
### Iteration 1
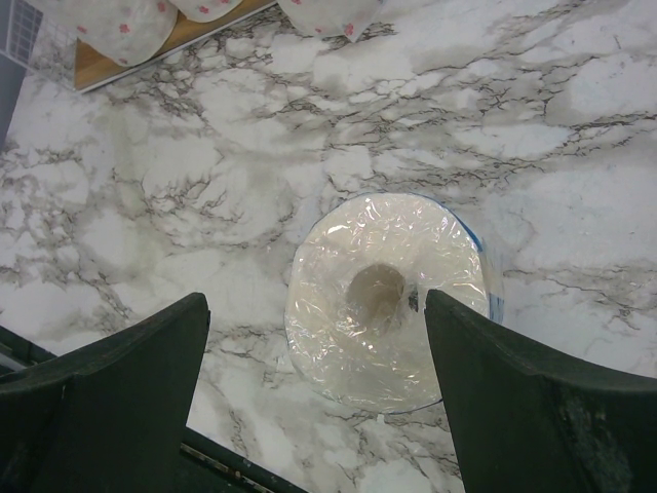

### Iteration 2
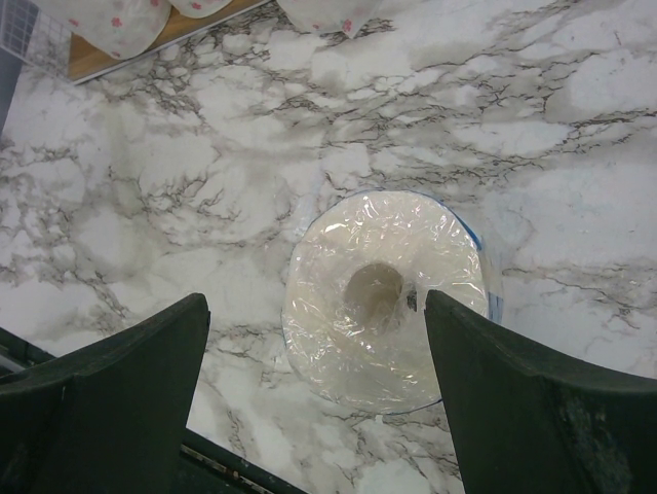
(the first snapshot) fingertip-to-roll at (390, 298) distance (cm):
5.8

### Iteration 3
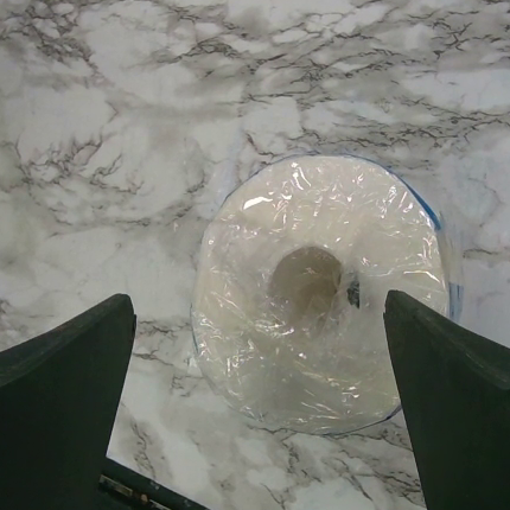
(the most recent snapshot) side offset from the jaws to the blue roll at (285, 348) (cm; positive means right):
1.0
